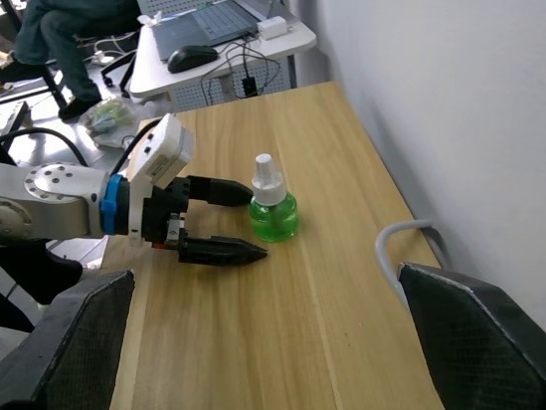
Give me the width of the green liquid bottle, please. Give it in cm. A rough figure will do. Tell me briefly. To fit around the green liquid bottle, the fingers should spread 4 centimeters.
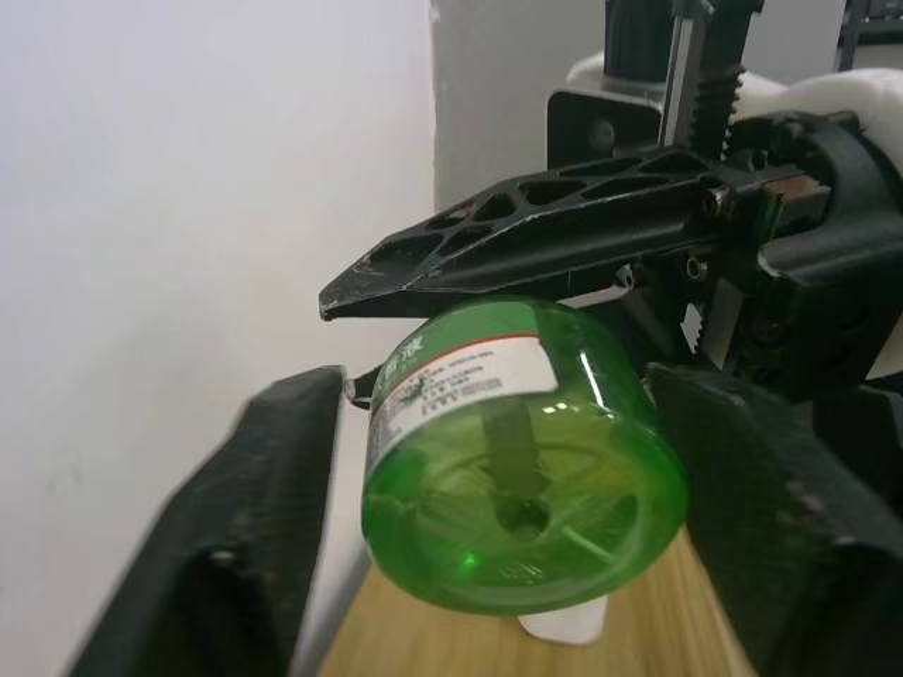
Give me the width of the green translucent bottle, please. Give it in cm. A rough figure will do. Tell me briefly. To fit around the green translucent bottle, the fingers should spread 5 centimeters.
